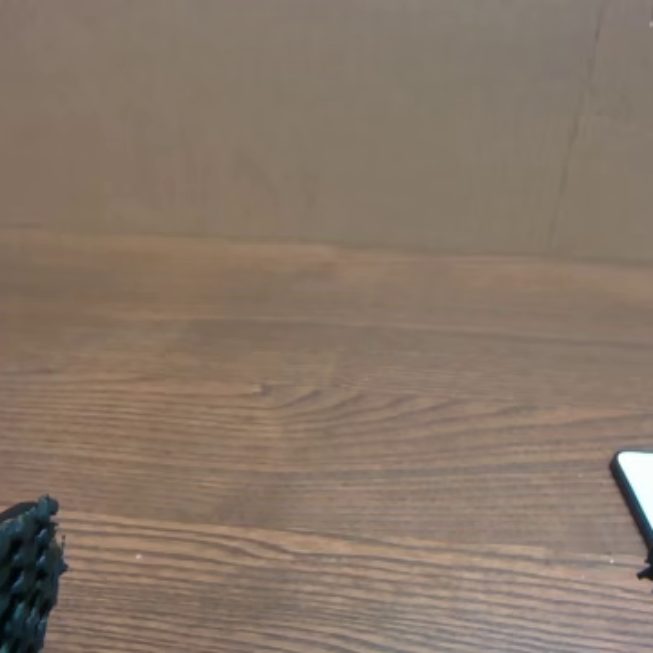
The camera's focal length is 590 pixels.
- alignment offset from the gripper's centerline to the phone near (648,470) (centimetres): right by 17.6, down by 14.8
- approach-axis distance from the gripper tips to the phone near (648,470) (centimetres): 19.4
